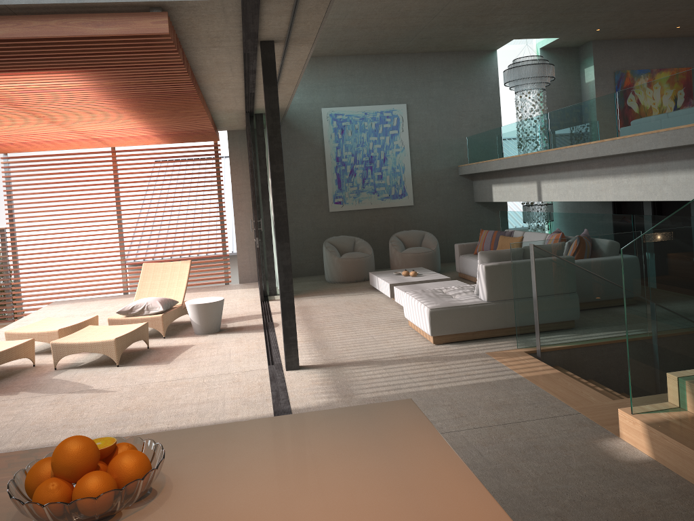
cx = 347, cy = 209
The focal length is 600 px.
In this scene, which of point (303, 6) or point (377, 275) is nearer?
point (303, 6)

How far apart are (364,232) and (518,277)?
6.60m

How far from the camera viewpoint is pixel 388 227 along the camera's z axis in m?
12.1

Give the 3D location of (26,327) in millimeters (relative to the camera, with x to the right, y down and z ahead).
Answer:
(-3781, 1387, 7057)

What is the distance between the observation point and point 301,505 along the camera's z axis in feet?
4.03

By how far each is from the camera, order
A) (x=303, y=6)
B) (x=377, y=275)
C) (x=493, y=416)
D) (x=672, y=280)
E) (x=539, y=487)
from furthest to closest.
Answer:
(x=377, y=275), (x=303, y=6), (x=493, y=416), (x=672, y=280), (x=539, y=487)

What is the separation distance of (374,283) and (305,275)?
8.78 feet

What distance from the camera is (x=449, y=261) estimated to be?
1230cm

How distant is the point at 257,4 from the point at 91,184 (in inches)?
323

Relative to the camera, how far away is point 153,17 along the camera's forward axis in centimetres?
418

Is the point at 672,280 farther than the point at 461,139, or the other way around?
the point at 461,139

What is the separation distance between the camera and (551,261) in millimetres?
5575

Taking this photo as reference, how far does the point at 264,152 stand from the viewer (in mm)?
9655

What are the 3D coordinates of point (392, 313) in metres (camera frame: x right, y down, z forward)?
(0.58, 1.30, 7.60)

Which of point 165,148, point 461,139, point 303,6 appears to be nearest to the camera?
point 303,6

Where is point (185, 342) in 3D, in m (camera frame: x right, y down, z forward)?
(-1.86, 1.53, 6.89)

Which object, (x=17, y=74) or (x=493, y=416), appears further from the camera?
(x=17, y=74)

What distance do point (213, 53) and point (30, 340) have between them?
3556mm

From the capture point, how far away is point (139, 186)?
11.3 meters

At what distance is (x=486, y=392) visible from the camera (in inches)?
174

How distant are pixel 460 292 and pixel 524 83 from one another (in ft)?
22.2

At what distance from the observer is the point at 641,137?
6.57 meters

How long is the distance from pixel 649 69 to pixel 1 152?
1271 centimetres
